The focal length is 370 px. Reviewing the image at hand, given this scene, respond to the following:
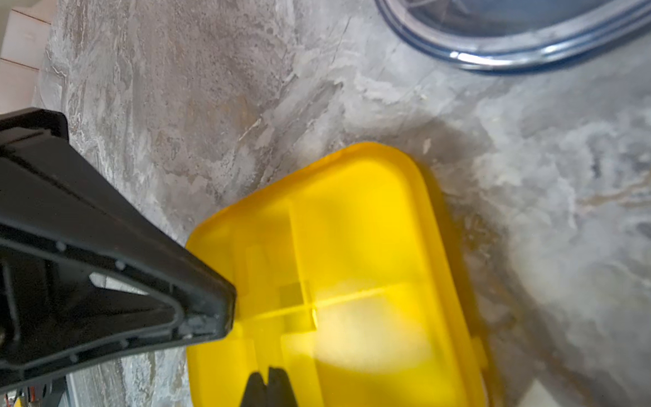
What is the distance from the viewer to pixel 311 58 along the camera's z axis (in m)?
0.132

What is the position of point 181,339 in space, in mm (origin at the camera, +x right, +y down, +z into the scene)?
(-42, 36, 105)

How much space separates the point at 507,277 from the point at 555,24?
0.053 meters

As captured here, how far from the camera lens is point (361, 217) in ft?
0.319

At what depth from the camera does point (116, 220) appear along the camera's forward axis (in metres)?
0.096

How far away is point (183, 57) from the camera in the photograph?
0.189 m

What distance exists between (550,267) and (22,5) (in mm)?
140

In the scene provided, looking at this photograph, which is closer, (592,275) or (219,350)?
(592,275)

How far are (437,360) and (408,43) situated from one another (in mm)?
77

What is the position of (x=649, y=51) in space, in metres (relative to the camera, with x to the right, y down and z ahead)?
(0.060, -0.027, 0.079)

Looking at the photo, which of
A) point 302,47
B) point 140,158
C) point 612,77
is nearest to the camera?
point 612,77

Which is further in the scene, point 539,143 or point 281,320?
point 281,320

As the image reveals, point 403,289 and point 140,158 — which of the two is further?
point 140,158

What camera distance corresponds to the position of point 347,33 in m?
0.123

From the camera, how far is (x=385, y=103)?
113mm

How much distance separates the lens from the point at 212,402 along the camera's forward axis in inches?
4.79

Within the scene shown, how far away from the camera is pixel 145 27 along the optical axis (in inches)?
8.77

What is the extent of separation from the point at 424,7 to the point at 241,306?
9.8 centimetres

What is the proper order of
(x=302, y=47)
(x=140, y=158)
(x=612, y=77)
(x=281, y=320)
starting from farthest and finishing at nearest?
(x=140, y=158) > (x=302, y=47) > (x=281, y=320) > (x=612, y=77)

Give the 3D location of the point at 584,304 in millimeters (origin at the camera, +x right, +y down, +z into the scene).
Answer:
(50, 18, 83)

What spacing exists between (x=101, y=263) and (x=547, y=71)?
0.379 ft

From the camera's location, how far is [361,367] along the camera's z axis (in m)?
0.095

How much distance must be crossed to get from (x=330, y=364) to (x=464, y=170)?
57 mm
